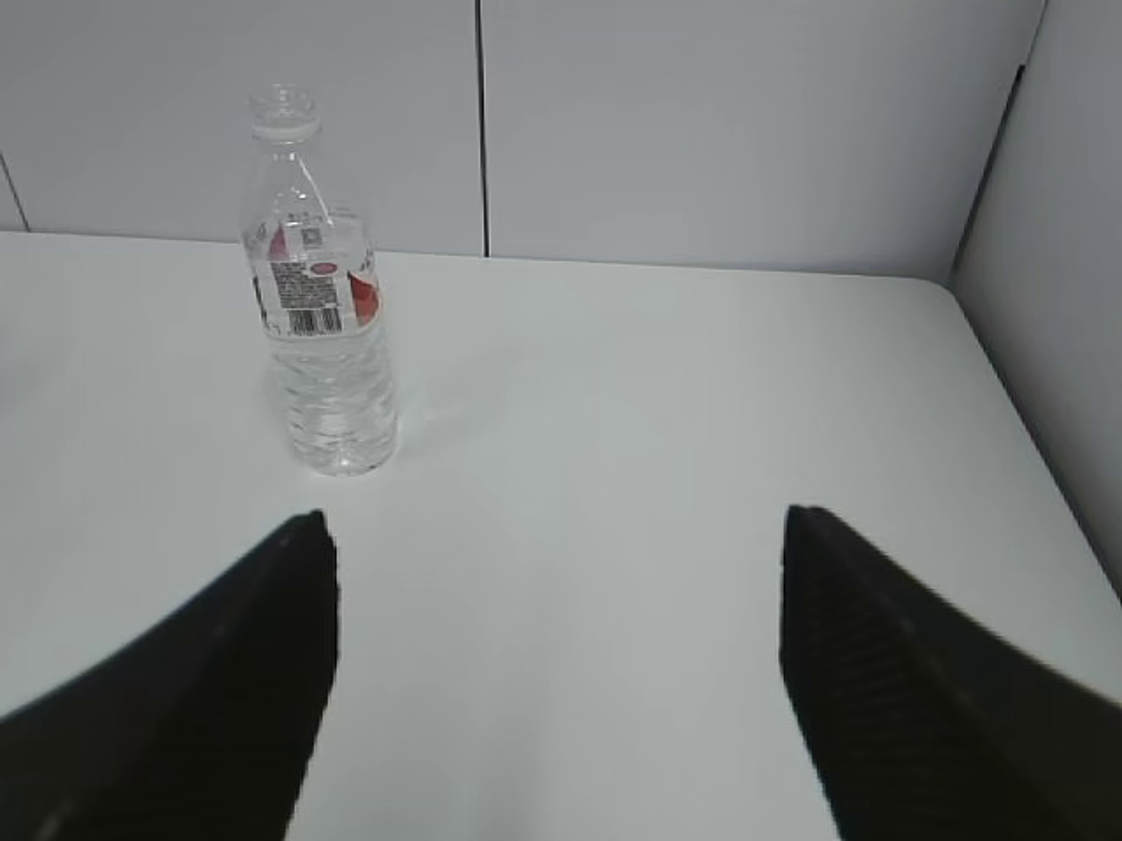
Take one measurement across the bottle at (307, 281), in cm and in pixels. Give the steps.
Real size ≈ 6.1 cm
Edge pixels: (257, 293), (373, 266)
Size in pixels = √((373 - 257)² + (293 - 266)²) = 119 px
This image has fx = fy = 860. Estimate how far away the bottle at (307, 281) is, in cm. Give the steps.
Distance = focal length × real size / size in pixels = 860 × 6.1 / 119 = 44.1 cm
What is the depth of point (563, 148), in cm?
67.4
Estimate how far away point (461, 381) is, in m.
0.58
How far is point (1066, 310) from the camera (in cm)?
56.1
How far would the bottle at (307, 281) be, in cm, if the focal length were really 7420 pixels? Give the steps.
Distance = focal length × real size / size in pixels = 7420 × 6.1 / 119 = 380.4 cm
